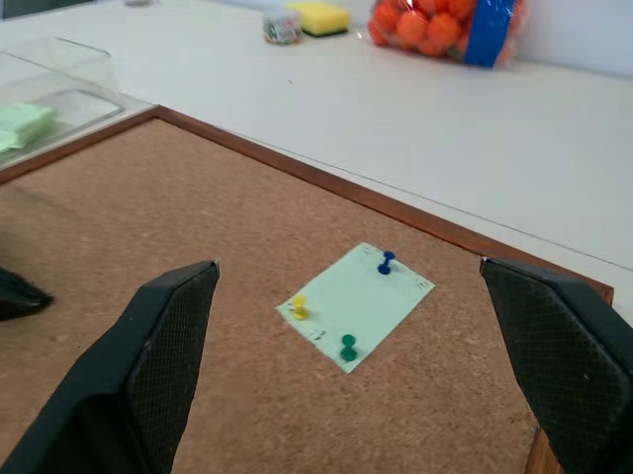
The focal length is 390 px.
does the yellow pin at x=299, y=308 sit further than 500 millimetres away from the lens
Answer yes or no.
no
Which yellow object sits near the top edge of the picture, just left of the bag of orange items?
Sponge
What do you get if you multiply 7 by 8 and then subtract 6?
The result is 50.
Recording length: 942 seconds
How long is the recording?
942 seconds
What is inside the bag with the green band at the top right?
The band on that bag is blue, not green, and the bag holds round orange items.
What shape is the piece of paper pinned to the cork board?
The pinned paper is rectangular.
